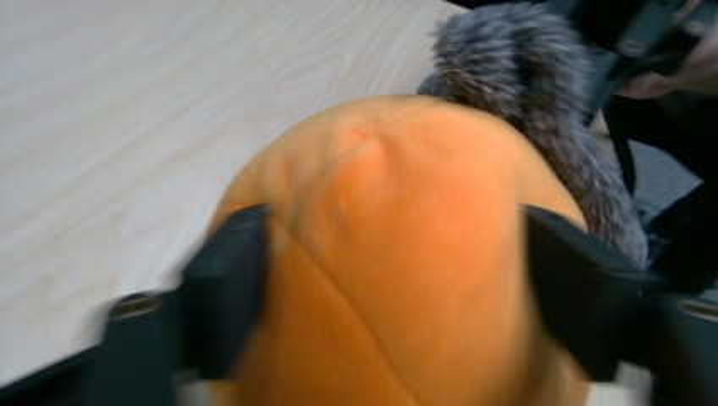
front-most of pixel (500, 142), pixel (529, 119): pixel (500, 142)
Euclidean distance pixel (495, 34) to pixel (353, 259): 8 cm
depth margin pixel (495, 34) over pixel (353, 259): 3 cm
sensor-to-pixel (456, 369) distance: 7 cm
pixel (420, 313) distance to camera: 7 cm
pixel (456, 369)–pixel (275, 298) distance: 4 cm
